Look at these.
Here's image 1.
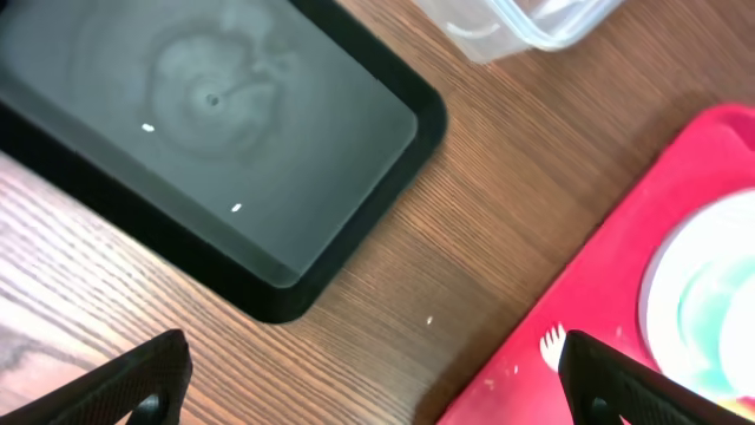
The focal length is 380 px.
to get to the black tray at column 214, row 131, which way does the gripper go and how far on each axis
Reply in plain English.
I'd say 111mm left, 8mm up and 187mm forward.

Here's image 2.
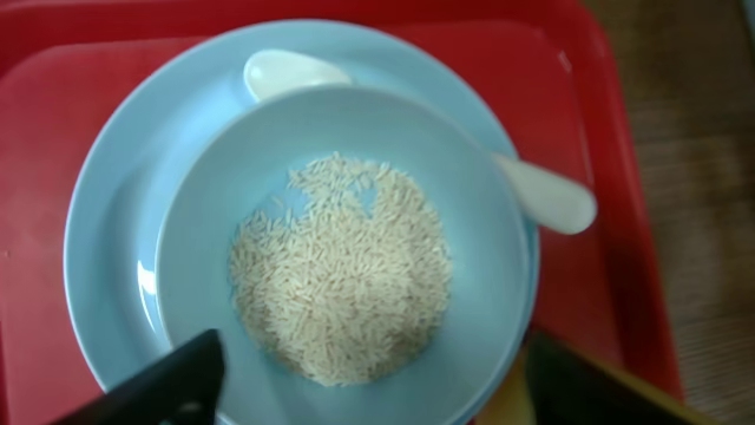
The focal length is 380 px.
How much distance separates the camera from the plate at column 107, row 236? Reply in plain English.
It's roughly 149mm from the lens.

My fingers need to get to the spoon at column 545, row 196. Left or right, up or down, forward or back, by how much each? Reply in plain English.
69mm right, 10mm up and 72mm forward to get there.

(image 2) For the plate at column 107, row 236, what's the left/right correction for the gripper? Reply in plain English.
Best guess: 106mm left.

